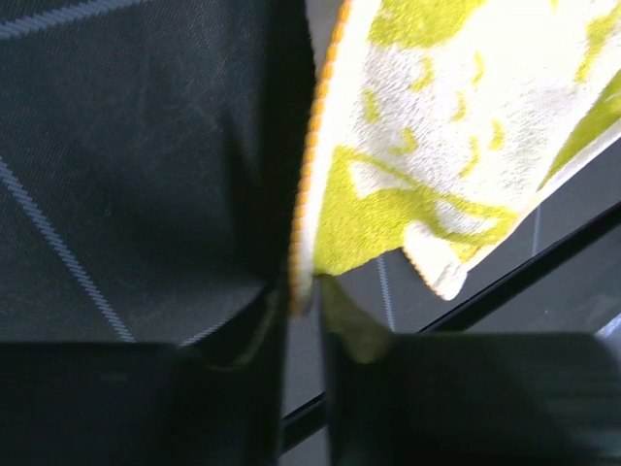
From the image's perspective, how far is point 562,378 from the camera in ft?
0.11

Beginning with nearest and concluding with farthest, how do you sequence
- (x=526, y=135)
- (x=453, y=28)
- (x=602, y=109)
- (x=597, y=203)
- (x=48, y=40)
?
(x=48, y=40) → (x=453, y=28) → (x=526, y=135) → (x=602, y=109) → (x=597, y=203)

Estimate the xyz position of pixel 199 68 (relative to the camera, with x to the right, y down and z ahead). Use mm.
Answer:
(-32, -48, 109)

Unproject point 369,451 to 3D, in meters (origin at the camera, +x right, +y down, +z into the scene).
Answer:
(0.008, 0.031, 0.054)

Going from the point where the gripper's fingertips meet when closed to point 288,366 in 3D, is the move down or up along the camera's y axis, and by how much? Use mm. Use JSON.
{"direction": "down", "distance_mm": 42}

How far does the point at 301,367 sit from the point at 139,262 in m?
0.09

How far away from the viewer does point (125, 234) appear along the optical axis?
0.12 meters

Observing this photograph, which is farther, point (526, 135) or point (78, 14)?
point (526, 135)

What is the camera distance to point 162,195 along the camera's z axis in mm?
118

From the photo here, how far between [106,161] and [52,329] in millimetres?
57

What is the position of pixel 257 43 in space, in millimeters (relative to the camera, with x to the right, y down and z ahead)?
(-16, -57, 113)

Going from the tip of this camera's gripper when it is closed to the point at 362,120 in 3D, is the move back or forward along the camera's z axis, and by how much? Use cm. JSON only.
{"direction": "back", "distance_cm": 2.3}

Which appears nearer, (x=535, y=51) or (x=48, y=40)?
(x=48, y=40)

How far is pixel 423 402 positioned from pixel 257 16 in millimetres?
113

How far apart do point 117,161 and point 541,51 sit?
0.15 metres

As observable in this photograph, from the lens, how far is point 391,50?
0.12 metres

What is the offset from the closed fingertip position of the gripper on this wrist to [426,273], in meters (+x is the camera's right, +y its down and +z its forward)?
(0.057, 0.000, 0.028)

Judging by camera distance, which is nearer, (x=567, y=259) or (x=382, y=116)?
(x=382, y=116)

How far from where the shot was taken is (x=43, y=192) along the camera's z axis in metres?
0.10

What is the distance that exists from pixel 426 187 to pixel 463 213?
20mm

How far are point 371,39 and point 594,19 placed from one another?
9.0 centimetres

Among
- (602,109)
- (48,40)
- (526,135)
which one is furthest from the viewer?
(602,109)

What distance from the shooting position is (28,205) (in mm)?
103

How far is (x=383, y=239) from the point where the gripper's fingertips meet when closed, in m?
0.04

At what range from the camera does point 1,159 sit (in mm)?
96

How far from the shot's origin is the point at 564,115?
0.14 m

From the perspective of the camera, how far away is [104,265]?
0.12m
